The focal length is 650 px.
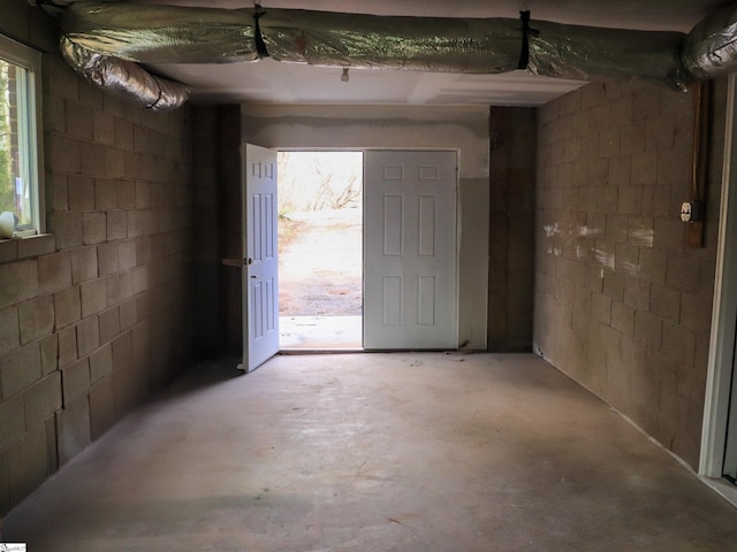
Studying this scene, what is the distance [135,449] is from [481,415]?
7.53 ft

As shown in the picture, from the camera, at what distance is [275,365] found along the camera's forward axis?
237 inches

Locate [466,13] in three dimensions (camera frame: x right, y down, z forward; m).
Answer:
(0.52, -1.39, 3.46)

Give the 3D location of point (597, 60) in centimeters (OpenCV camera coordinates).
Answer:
(112, -106, 320)

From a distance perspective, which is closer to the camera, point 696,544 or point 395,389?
point 696,544

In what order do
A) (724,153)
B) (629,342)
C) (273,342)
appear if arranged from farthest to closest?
(273,342) → (629,342) → (724,153)

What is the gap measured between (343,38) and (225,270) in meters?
3.66

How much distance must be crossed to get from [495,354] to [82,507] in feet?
13.9

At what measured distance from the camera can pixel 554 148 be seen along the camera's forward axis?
19.5 feet

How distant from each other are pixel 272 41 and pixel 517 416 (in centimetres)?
296

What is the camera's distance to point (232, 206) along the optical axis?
250 inches

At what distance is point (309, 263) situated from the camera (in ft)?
45.1

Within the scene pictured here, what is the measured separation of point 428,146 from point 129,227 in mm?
3020

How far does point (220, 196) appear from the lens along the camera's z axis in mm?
6336

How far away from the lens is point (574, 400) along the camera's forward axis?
4918 mm

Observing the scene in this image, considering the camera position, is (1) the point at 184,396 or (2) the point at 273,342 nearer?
(1) the point at 184,396

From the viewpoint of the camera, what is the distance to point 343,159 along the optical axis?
18062 millimetres

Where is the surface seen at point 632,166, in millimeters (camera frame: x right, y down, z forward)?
(1795, -747, 4434)

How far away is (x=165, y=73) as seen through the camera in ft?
15.7

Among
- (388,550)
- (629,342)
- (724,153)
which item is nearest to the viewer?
(388,550)

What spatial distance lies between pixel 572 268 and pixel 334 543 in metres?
3.49

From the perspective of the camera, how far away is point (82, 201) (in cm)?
387

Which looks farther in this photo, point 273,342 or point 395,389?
point 273,342
